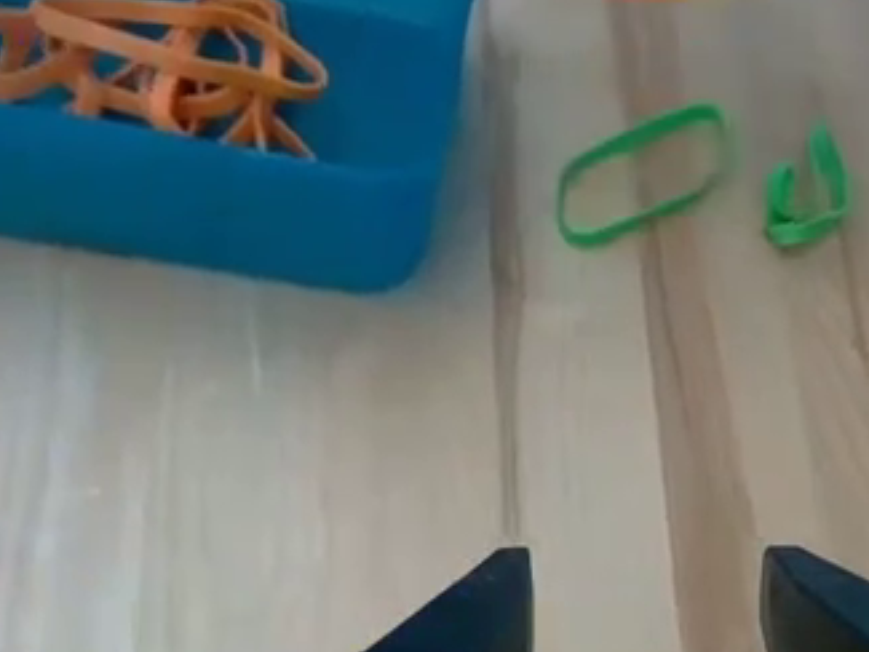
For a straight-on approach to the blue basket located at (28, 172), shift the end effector 14 centimetres left and 5 centimetres up.
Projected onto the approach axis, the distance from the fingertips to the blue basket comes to 12 centimetres.
